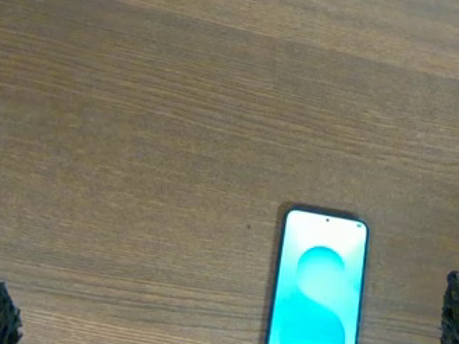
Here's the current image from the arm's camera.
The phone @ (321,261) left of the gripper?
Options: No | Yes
No
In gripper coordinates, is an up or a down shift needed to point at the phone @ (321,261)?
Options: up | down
down
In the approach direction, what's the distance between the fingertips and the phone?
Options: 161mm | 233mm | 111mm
233mm
